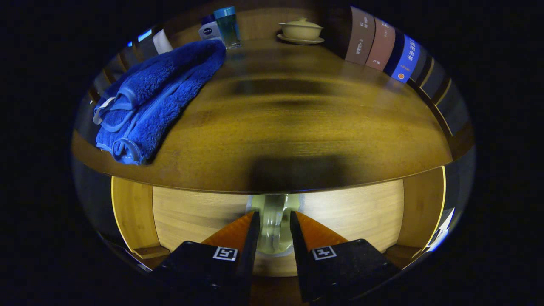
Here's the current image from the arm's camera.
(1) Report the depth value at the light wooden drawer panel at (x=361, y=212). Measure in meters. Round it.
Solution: 0.18
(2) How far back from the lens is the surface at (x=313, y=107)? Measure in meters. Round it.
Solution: 0.10
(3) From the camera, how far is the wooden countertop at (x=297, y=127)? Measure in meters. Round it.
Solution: 0.09
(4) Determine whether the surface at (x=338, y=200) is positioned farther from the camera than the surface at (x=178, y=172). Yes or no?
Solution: Yes
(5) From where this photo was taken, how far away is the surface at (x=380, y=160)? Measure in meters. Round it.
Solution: 0.08
